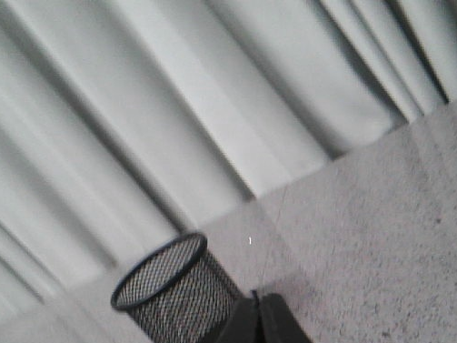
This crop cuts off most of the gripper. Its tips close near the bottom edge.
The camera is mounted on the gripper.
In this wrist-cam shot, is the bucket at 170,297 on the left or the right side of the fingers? left
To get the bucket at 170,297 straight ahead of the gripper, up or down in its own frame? down
